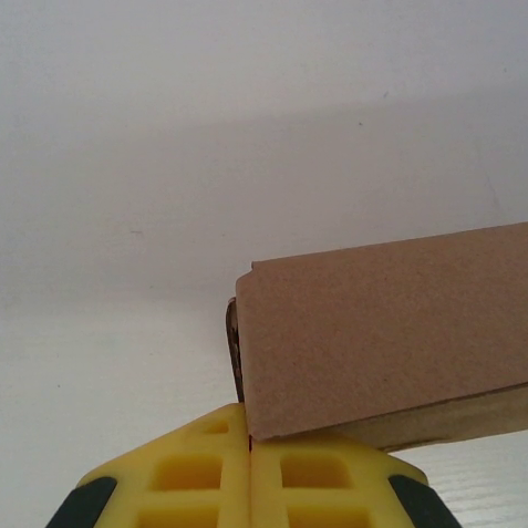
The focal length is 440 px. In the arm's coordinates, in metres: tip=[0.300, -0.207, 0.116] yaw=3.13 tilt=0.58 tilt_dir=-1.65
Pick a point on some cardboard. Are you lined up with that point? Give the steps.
Cardboard: pixel (468, 334)
Spot straight below the gripper: (248, 370)
Gap right in the image ~ 0.040 m
Gap up in the image ~ 0.020 m
Image right, in the arm's axes = (cos(yaw), sin(yaw)) = (cos(3.13), sin(3.13)) = (-1.000, 0.012)
Image up, in the arm's axes = (-sin(yaw), cos(yaw)) = (-0.012, -1.000)
Move = gap right * image right + gap up * image up = 0.040 * (-1.000, 0.012) + 0.020 * (-0.012, -1.000) = (-0.040, -0.020) m
Goal = tip + move = (0.300, -0.207) + (-0.040, -0.020) = (0.260, -0.227) m
Length of the move = sqrt((-0.040)**2 + (-0.020)**2) = 0.045 m
Lined up (within 0.02 m)? 0.045 >= 0.02, so no
